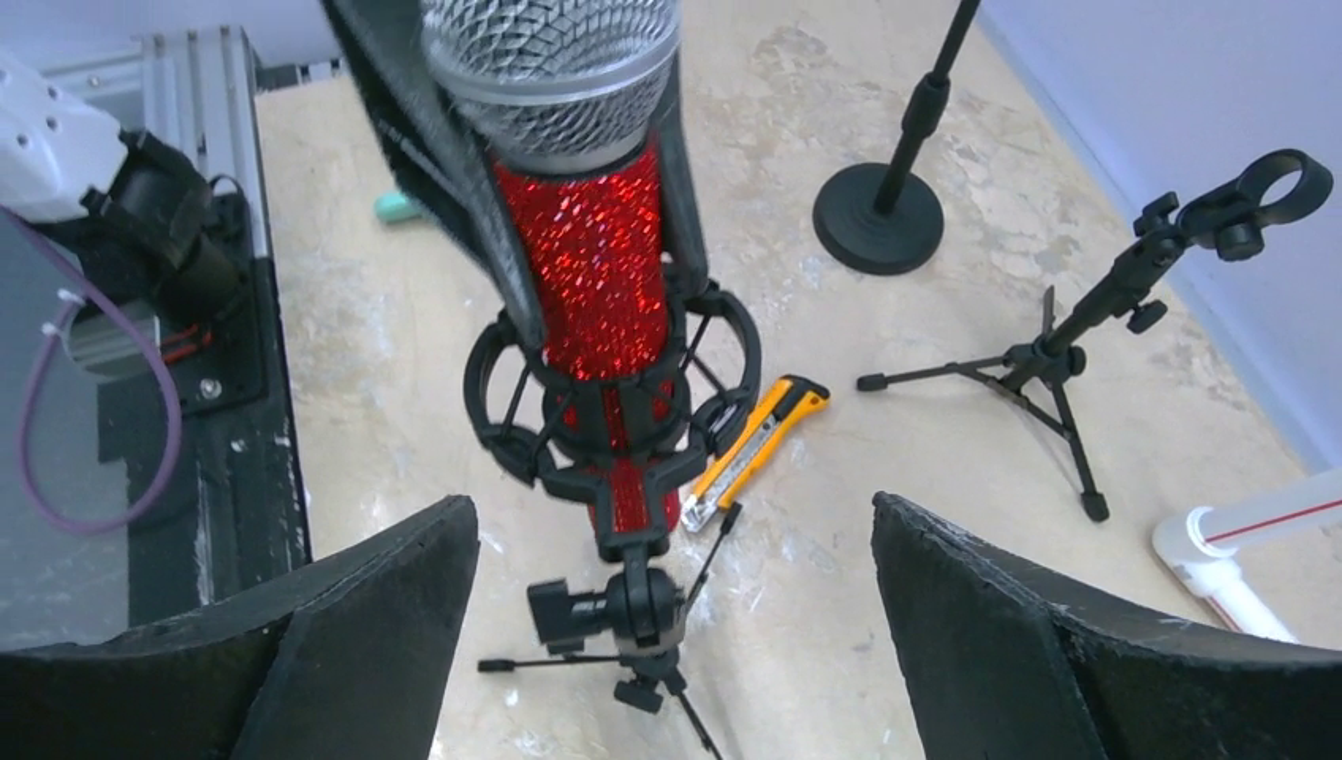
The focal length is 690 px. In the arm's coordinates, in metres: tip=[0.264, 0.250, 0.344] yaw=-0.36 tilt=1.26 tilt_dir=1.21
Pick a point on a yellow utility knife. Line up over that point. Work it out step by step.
Yellow utility knife: at (795, 399)
Going straight down, the gripper lands at: (673, 541)
Offset right in the image: about 0.091 m
Offset up in the image: about 0.170 m
Image right, in the arm's axes = (cos(yaw), sin(yaw)) = (cos(-0.36), sin(-0.36)) = (0.936, -0.352)
Image up, in the arm's axes = (-sin(yaw), cos(yaw)) = (0.352, 0.936)
Move = offset right * image right + offset up * image up = 0.091 * (0.936, -0.352) + 0.170 * (0.352, 0.936) = (0.145, 0.127) m
Target = tip + move = (0.264, 0.250) + (0.145, 0.127) = (0.409, 0.377) m
Distance to move = sqrt(0.145^2 + 0.127^2) = 0.193 m
Lined up to begin with (within 0.02 m)? 0.193 >= 0.02, so no
